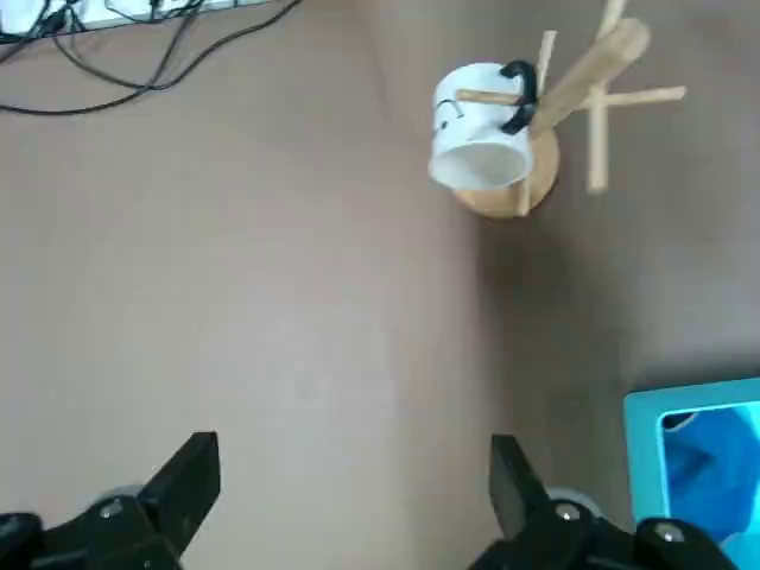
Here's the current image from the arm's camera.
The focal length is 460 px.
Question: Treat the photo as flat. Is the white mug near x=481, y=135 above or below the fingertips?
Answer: above

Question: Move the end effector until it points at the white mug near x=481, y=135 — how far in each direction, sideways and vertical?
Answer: 9.0 cm to the right, 15.3 cm up

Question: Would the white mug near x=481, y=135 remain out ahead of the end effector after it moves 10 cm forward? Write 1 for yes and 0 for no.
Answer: 1

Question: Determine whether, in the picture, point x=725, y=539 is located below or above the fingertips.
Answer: below

